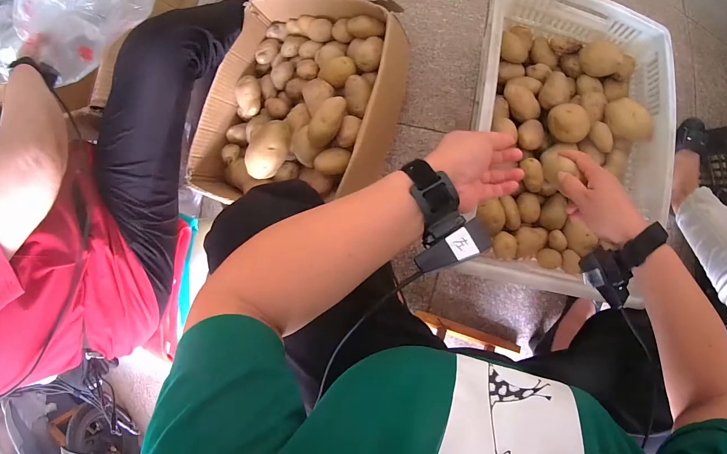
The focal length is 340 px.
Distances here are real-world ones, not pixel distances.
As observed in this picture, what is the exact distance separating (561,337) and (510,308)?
0.143 meters

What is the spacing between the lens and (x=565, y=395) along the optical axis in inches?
9.43

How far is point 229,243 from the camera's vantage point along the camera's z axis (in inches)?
13.75

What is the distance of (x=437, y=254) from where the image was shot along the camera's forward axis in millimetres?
295

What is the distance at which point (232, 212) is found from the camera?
349 millimetres

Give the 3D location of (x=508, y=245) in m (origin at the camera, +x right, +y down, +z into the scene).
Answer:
(0.207, 0.025, 0.455)

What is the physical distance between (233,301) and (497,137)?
28.8 centimetres

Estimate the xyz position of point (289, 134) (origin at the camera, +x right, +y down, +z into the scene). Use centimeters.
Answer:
(-12.8, -16.2, 57.1)

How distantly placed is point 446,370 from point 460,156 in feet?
0.610

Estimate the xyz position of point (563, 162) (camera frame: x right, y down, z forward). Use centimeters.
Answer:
(24.4, -8.4, 36.2)

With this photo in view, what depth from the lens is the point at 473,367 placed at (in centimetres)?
27.0

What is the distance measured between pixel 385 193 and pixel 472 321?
499 mm

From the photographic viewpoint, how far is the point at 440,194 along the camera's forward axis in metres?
0.280

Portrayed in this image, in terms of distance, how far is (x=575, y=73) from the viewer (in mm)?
494

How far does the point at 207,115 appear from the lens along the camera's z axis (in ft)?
1.881

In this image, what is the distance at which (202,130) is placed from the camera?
0.578 meters

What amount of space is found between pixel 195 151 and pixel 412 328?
49.6 cm
